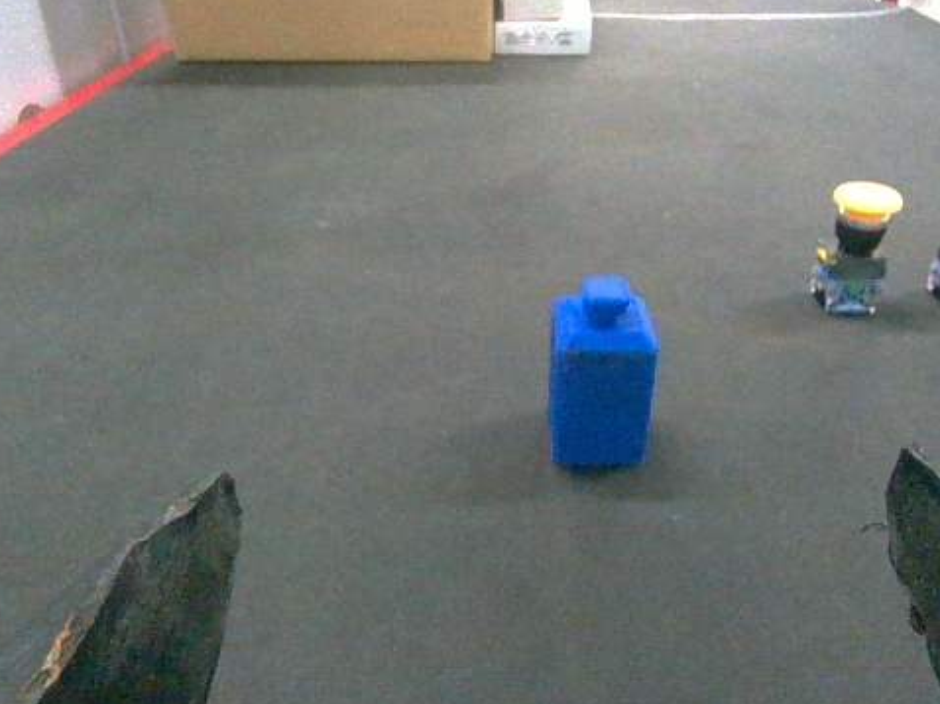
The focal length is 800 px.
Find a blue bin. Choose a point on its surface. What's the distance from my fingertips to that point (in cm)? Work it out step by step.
Where the fingertips would meet: pixel (557, 504), depth ≈ 10.0 cm
Blue bin: pixel (604, 349), depth ≈ 35.9 cm
Ahead = object depth - fingertip depth = 35.9 - 10.0 = 25.9 cm
Right of the fingertips ≈ 4.3 cm
Down from the fingertips ≈ -1.2 cm
Distance = sqrt(ahead^2 + right^2 + down^2) = sqrt(25.9^2 + 4.3^2 + (-1.2)^2) = 26.3 cm
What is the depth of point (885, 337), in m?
0.492
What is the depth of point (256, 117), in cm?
91.4
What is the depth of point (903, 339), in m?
0.489
